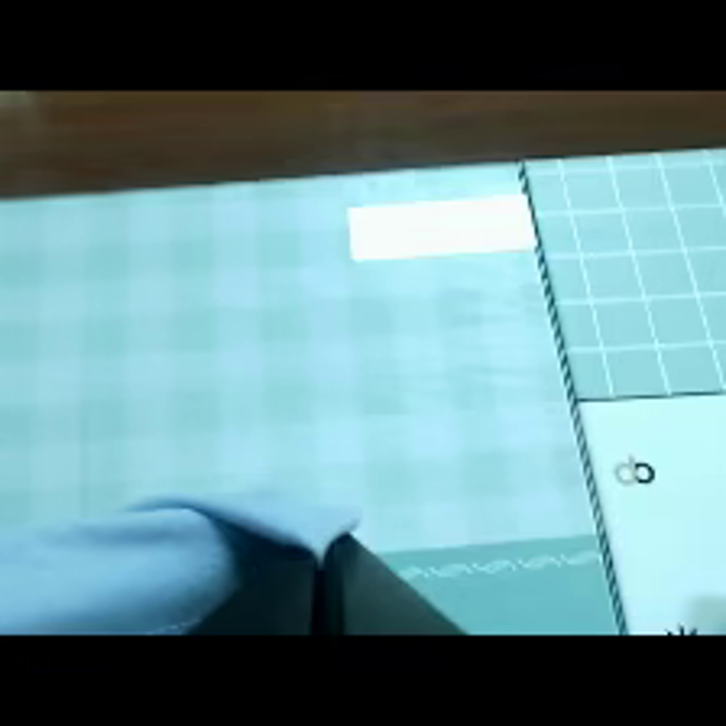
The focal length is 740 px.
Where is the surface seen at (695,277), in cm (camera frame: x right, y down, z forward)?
(34.7, -11.7, 68.1)

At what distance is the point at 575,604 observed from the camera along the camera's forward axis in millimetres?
572

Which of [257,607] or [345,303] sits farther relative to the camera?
[345,303]

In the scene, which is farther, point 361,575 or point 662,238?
point 662,238

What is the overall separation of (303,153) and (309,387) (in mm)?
248

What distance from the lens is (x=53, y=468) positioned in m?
0.61

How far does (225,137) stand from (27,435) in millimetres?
346

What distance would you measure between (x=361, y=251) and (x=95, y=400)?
10.76 inches

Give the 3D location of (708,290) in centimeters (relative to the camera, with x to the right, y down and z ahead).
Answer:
(35.6, -10.4, 67.6)

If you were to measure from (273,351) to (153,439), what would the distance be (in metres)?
0.13

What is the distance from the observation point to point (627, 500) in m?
0.61

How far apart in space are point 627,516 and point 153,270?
1.509 feet

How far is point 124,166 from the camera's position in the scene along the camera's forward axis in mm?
721

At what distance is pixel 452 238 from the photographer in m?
0.69

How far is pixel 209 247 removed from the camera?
689 mm

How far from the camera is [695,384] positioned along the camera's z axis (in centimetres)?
64.2

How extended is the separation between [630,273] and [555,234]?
0.249 feet

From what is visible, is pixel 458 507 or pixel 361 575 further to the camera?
pixel 458 507

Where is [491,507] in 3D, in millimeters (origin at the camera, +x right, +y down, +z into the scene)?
(142, 83, 600)

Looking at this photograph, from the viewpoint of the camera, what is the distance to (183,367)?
0.65m

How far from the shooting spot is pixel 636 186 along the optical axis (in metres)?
0.72
